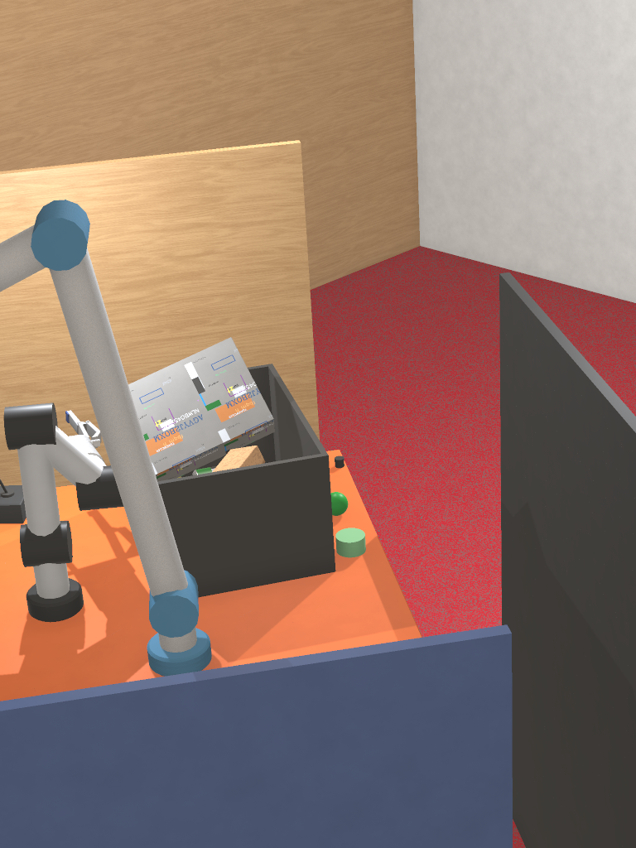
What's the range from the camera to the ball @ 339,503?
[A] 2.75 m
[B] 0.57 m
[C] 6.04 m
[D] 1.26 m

[A]

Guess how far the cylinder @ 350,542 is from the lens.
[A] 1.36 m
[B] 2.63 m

[B]

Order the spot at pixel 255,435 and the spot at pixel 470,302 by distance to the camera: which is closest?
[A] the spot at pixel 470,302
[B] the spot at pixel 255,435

[B]

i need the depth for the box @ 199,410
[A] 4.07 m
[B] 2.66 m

[B]

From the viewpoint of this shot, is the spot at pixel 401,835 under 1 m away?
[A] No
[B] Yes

[A]

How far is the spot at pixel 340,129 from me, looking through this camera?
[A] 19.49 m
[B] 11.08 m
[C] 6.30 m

[C]

